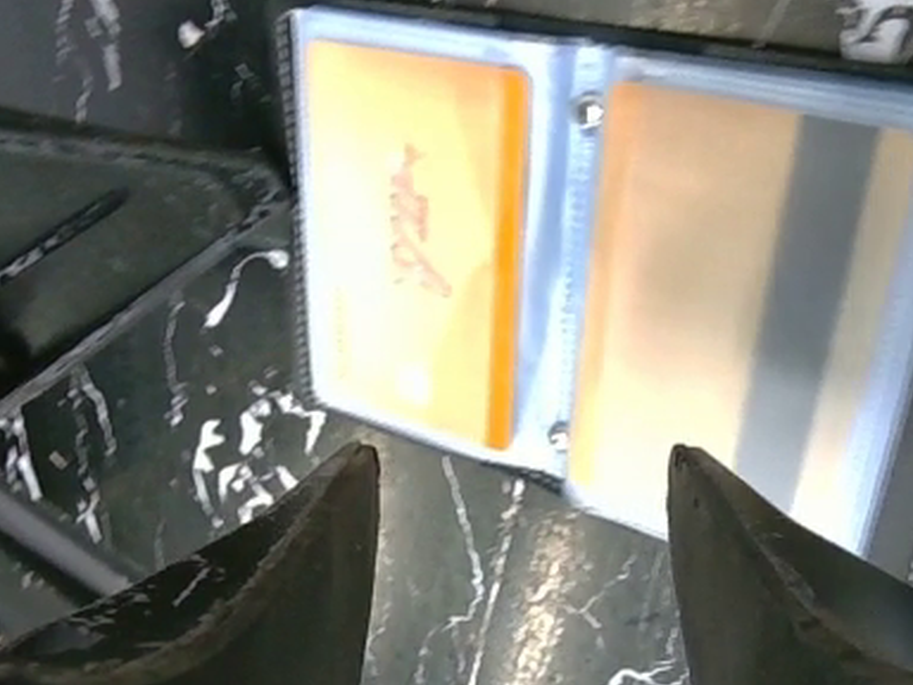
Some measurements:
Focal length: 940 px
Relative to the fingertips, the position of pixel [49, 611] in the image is lower.
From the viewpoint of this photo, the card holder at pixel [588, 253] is 19.0 cm away.
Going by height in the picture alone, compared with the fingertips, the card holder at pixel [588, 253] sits higher.
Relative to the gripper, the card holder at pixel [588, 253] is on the right.
